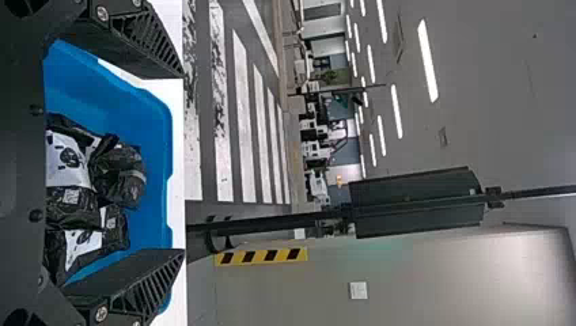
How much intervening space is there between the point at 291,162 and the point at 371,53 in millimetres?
3384

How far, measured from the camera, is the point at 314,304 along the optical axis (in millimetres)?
2328

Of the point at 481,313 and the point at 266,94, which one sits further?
the point at 266,94

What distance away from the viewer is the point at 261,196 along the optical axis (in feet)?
14.23

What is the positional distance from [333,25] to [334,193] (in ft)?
14.90

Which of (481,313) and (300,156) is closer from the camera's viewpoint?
(481,313)

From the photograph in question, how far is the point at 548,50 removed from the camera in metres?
2.21

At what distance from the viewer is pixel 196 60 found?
8.566ft

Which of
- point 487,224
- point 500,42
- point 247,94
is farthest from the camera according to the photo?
point 247,94

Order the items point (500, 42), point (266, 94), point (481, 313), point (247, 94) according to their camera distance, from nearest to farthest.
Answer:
point (481, 313), point (500, 42), point (247, 94), point (266, 94)

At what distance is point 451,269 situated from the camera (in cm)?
220.0

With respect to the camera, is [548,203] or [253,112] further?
[253,112]

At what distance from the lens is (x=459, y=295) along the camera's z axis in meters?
2.17

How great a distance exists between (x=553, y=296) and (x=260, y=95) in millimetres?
4288

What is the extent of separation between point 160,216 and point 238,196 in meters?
2.92

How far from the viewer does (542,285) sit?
2085 mm

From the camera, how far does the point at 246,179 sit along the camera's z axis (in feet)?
12.19

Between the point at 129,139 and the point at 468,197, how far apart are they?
1631 millimetres

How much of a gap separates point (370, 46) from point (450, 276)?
21.035 ft

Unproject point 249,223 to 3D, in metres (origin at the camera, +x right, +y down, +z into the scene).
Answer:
(-0.255, 0.363, 1.733)

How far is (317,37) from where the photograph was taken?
795.3cm

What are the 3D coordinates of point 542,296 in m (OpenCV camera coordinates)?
(1.770, 0.958, 2.075)

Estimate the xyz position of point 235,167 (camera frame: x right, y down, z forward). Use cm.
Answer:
(-64.3, 6.9, 333.8)
